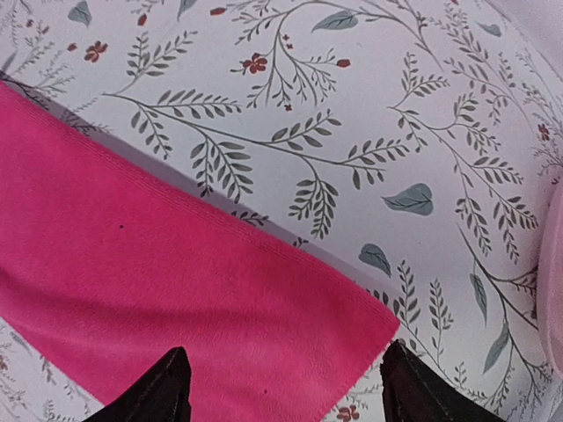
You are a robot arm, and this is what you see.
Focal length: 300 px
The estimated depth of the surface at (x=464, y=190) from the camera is 16.7 centimeters.
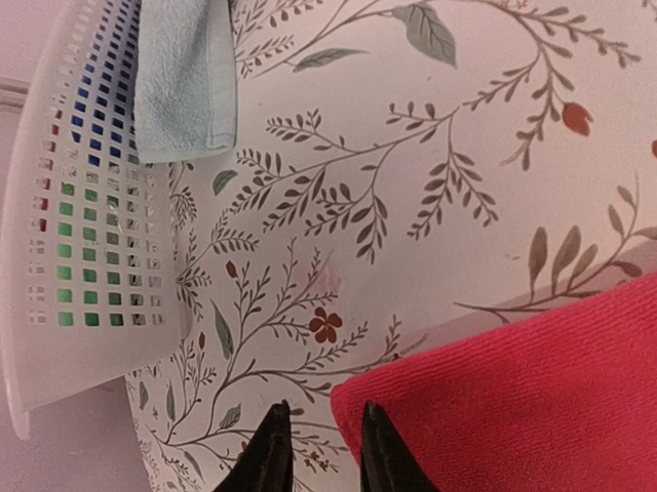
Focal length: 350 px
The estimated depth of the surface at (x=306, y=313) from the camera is 13.3 centimeters.
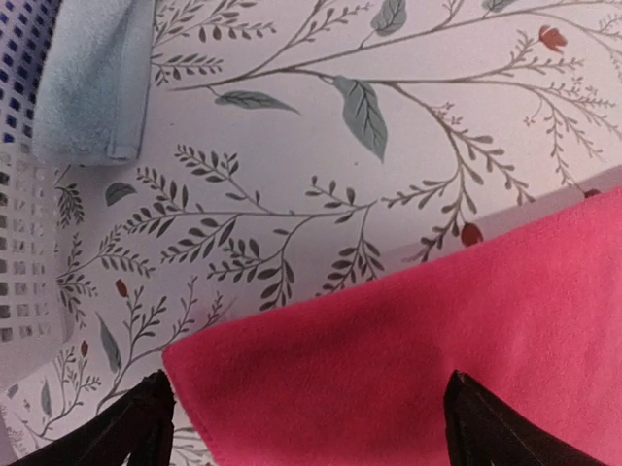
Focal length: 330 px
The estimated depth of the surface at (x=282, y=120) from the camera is 13.0 centimeters.
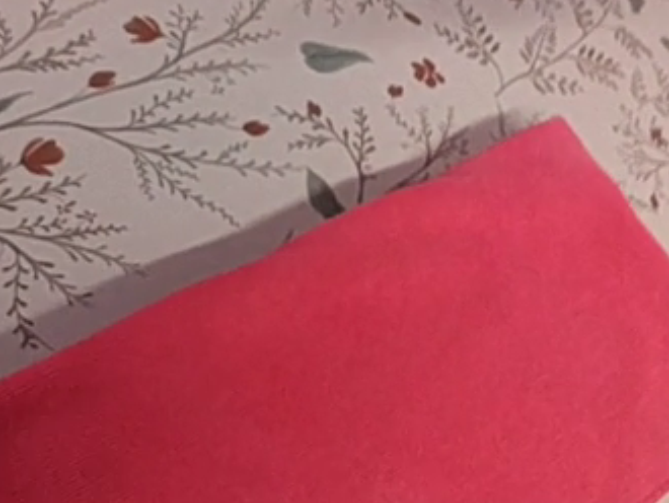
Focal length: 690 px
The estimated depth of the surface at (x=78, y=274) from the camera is 20.7 centimeters.
